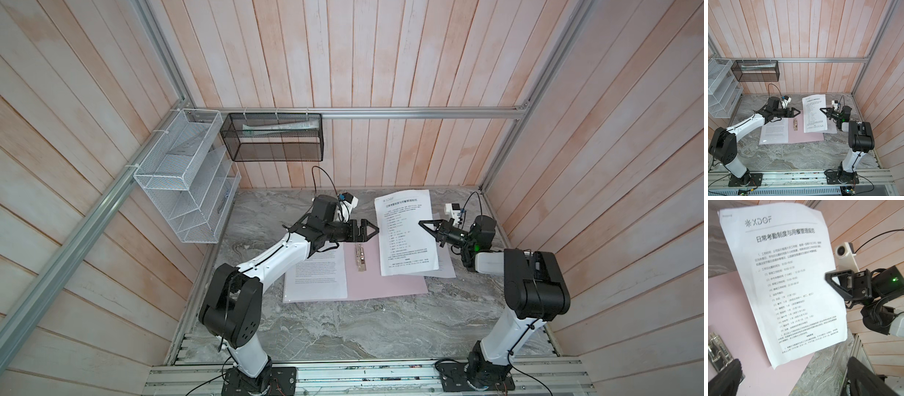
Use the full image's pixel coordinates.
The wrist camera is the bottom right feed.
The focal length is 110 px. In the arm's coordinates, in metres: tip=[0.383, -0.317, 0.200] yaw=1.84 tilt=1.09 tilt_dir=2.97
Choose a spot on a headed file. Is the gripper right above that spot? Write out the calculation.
Headed file: pixel (786, 281)
Spot straight below the gripper: (734, 362)
Gap right in the picture ≈ 0.035 m
Gap up in the picture ≈ 0.133 m
Picture right, in the arm's axes = (cos(yaw), sin(yaw)) = (cos(1.84), sin(1.84)) = (-0.266, 0.964)
Picture up, in the arm's axes = (-sin(yaw), cos(yaw)) = (-0.964, -0.266)
Move = gap right * picture right + gap up * picture up = 0.035 * (-0.266, 0.964) + 0.133 * (-0.964, -0.266) = (-0.138, -0.002) m
Target = tip + move = (0.383, -0.317) + (-0.138, -0.002) = (0.245, -0.319) m
Distance to move = sqrt((-0.138)^2 + (-0.002)^2) = 0.138 m
Lined up (within 0.02 m)? 0.138 >= 0.02, so no
